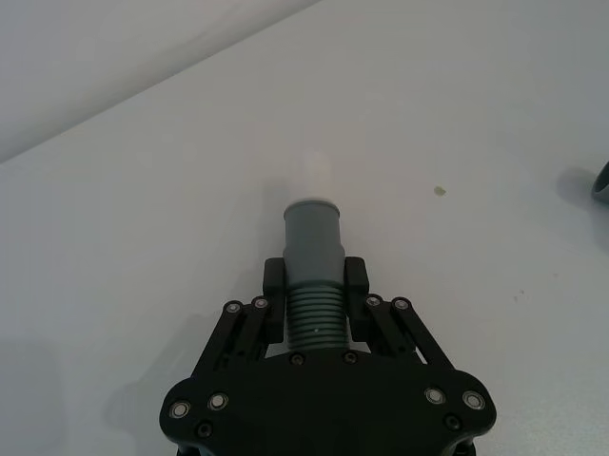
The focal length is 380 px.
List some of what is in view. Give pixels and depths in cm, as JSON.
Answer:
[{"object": "narrow cuff", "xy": [312, 222], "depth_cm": 16.0}]

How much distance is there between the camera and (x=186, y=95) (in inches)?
8.29

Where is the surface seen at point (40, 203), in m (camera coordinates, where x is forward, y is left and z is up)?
(0.164, 0.116, 0.011)

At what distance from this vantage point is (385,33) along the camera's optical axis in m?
0.274

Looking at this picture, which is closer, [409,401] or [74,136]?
[409,401]

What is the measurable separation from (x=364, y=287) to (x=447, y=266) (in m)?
0.055

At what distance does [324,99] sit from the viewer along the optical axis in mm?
226

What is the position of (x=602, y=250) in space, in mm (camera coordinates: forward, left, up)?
(203, -164, -11)

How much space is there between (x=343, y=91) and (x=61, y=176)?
162mm

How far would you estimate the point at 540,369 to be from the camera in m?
0.161

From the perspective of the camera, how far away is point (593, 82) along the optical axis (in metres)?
0.289

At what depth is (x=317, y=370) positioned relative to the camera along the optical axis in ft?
0.336

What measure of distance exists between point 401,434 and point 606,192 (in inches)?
8.03

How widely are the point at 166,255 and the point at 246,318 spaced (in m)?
0.050

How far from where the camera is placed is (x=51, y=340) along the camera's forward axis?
0.141 meters

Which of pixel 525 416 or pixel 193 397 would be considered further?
pixel 525 416

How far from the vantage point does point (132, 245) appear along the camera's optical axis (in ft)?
0.531

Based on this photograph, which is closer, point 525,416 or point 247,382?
point 247,382
